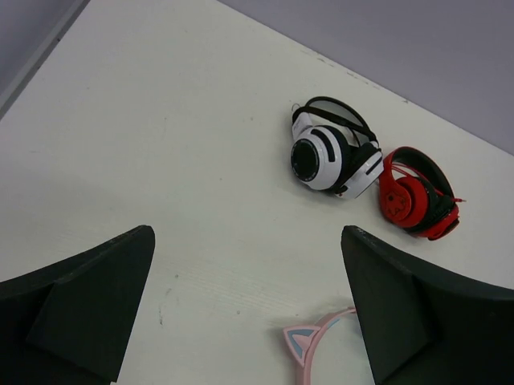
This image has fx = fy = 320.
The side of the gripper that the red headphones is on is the right.
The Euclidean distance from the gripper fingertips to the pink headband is 29.9 centimetres.
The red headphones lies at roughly 49.5 centimetres from the camera.
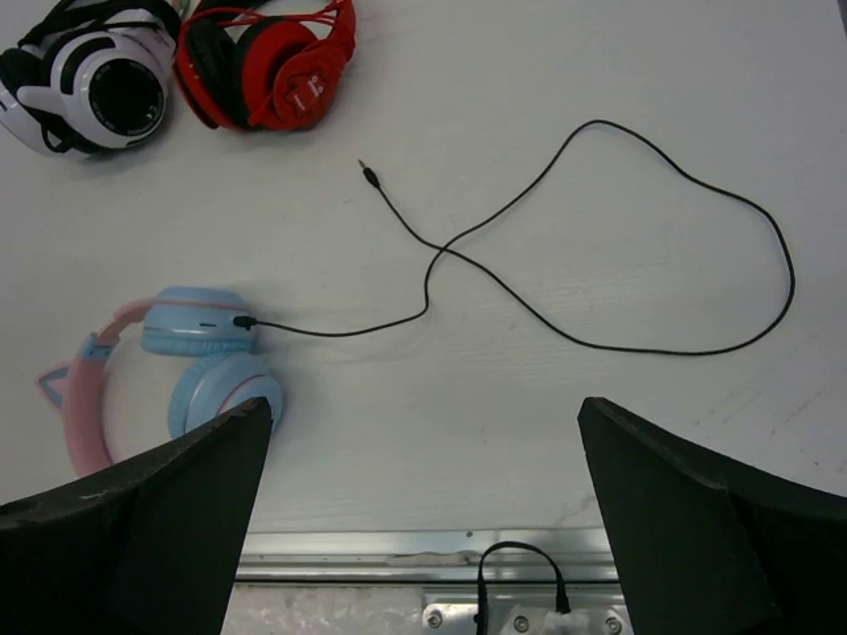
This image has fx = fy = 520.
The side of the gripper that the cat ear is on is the left.
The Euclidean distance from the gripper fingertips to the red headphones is 35.6 centimetres.
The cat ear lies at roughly 45.0 centimetres from the camera.
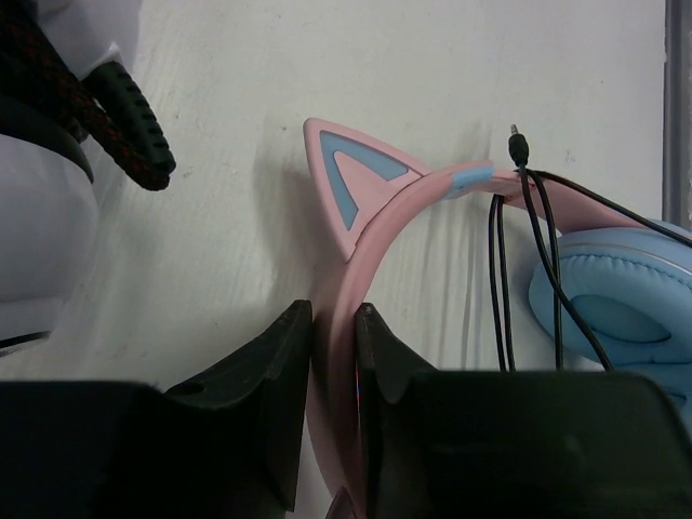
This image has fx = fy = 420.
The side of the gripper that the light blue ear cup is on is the right.
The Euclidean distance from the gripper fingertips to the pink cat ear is 5.1 centimetres.
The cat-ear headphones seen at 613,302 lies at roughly 19.3 centimetres from the camera.
